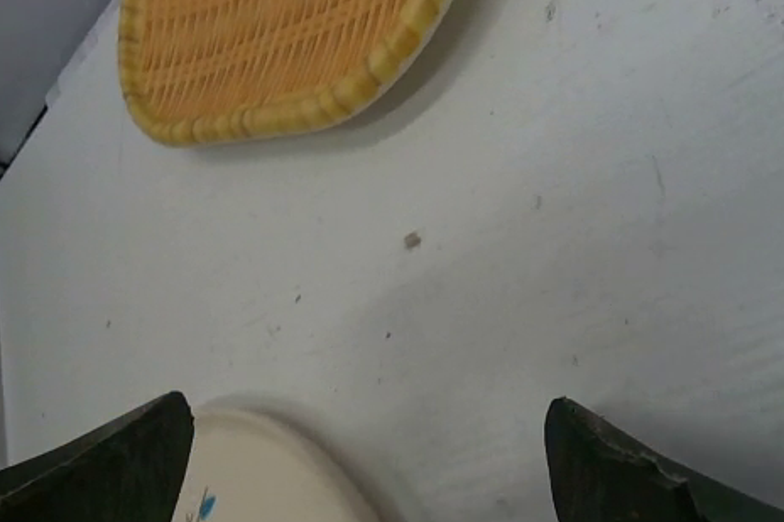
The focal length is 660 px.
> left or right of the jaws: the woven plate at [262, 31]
left
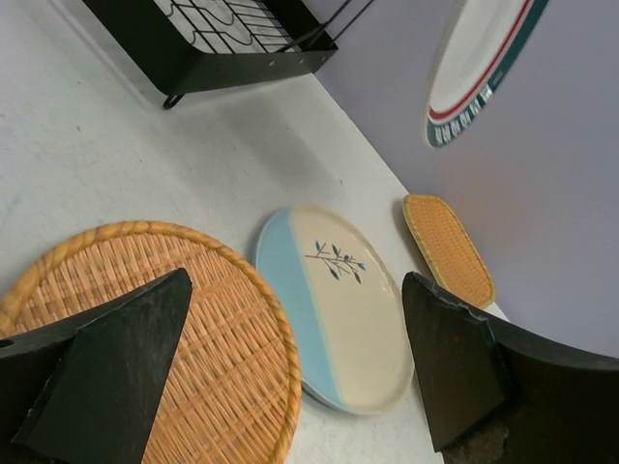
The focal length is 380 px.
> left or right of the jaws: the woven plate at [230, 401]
left
